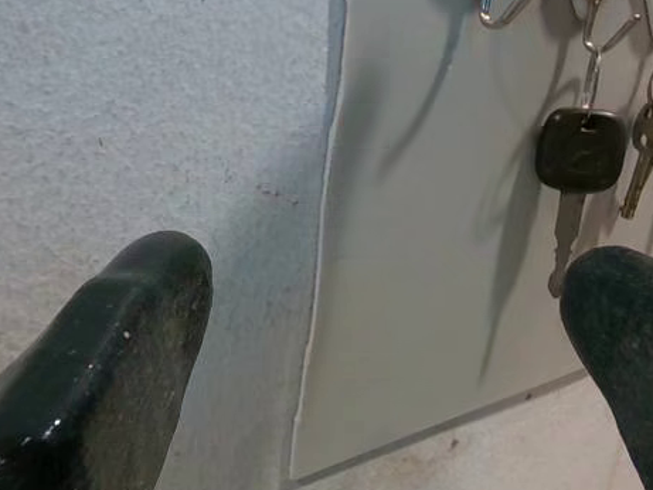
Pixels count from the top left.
Where along the depth axis is pixel (12,48), counting from the camera? Answer in a sentence. -> The depth is 12 cm.
Given 25 cm, is pixel (111,114) nearer the camera than that? -> Yes.
Pick the farther one: pixel (391,77) or pixel (305,402). Answer in a sentence. -> Pixel (305,402) is further.
Please give distance of the black-headed key located at (577,160) from pixel (12,48). Tell me briefly. -> Just about 19 cm.
Which is at a greater distance from the camera, the black-headed key located at (577,160) or pixel (12,327)? Answer in a sentence. -> I'd go with the black-headed key located at (577,160).
Kindly provide the distance between pixel (506,30) and pixel (12,327). Tell me briefly. -> 18 cm or so.
